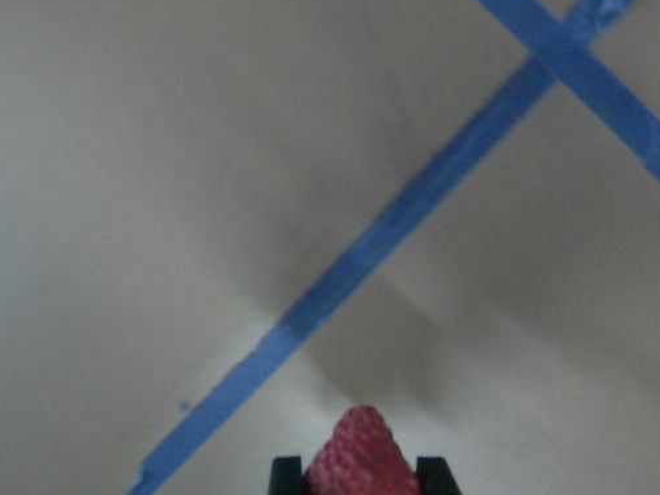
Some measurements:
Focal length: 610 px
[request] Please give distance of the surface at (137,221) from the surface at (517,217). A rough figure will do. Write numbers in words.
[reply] eleven centimetres
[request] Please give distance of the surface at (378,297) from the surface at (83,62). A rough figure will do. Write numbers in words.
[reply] eleven centimetres
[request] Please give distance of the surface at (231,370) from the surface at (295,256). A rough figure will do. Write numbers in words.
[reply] four centimetres
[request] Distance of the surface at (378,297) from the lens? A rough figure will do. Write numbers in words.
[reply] eighteen centimetres
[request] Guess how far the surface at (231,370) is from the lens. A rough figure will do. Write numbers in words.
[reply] eighteen centimetres
